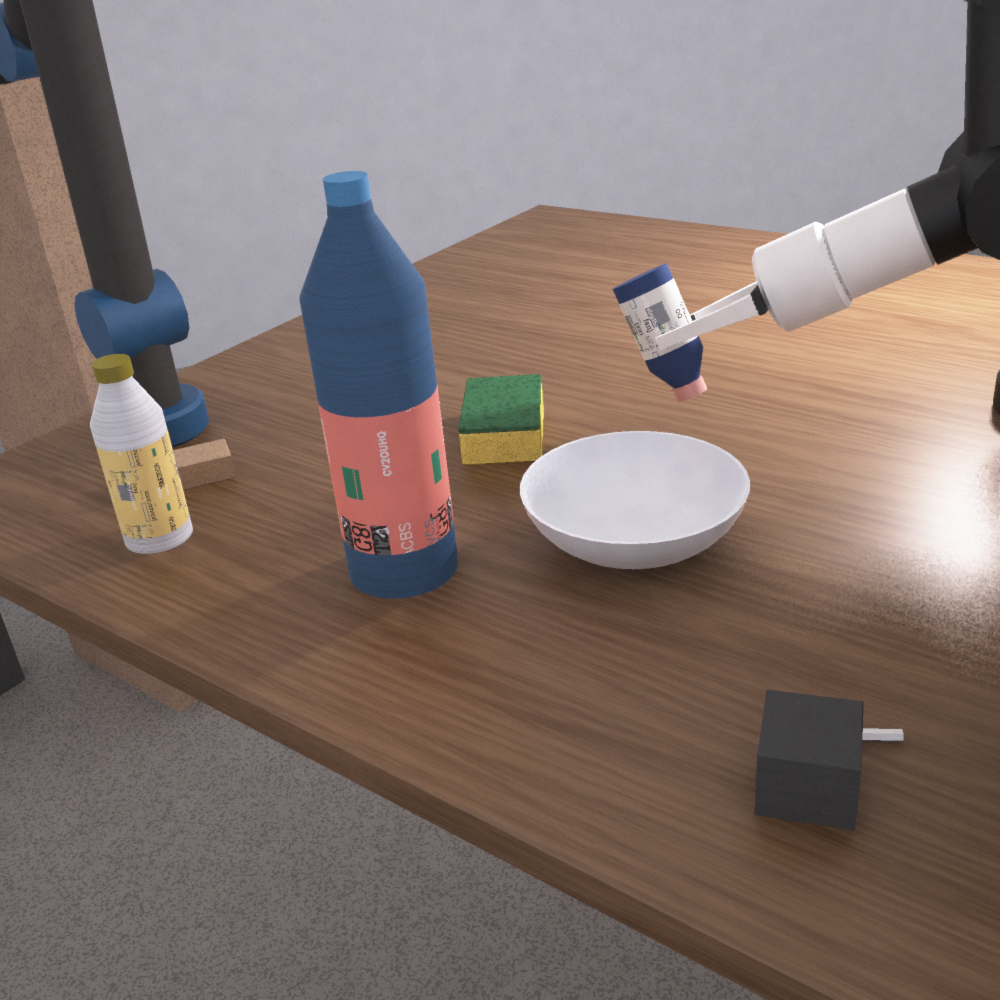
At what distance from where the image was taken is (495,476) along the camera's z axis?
39.68 inches

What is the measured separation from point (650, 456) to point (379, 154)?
2982mm

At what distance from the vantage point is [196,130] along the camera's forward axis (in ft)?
11.36

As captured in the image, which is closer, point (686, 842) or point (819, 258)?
point (686, 842)

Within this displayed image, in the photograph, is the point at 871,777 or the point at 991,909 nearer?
the point at 991,909

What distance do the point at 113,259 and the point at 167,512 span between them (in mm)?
266

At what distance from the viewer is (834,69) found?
401.5 cm

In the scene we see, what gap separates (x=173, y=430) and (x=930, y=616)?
72.4cm

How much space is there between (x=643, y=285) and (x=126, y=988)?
1.33 m

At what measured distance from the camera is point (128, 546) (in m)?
0.95

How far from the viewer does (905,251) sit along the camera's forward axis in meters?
0.91

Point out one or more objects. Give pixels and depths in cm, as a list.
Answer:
- bottle [137, 460]: 89.8 cm
- box [204, 464]: 103.0 cm

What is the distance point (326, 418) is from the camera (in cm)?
79.4

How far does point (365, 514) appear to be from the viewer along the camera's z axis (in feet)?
2.68

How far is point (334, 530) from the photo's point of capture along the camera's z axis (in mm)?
948

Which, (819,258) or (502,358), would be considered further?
(502,358)

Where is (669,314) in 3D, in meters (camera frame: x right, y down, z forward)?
(0.154, -0.168, 1.003)

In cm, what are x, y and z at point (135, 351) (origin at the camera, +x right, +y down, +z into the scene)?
(-35.3, -14.4, 107.1)
